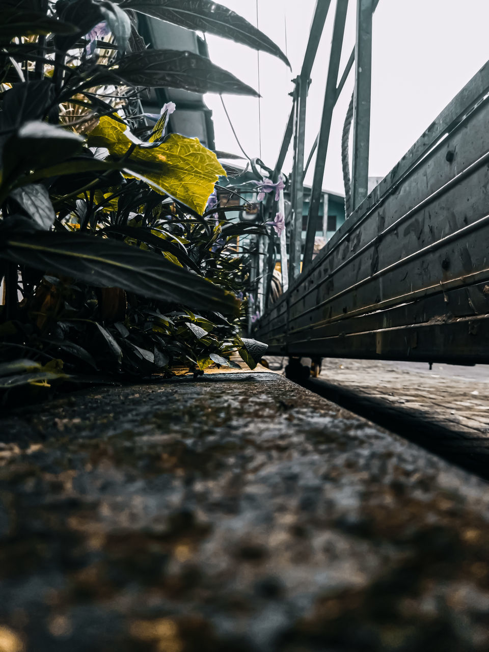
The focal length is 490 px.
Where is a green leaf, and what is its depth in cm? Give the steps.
Position in the image: (173, 73)
Edge pixels: (95, 76), (258, 93)
Size in pixels = √((258 − 95)² + (93 − 76)²) = 164 px
Physical size ≈ 10.9 cm
Depth = focal length × physical size / size in pixels = 490 × 10.9 / 164 = 32.6 cm
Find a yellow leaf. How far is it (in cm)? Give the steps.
Position in the image: (165, 163)
Edge pixels: (92, 130), (214, 184)
Size in pixels = √((214 − 92)² + (184 − 130)²) = 133 px
Physical size ≈ 10.6 cm
Depth = focal length × physical size / size in pixels = 490 × 10.6 / 133 = 39.1 cm
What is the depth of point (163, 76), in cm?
32.8
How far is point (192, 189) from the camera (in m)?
0.414
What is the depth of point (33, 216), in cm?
26.3
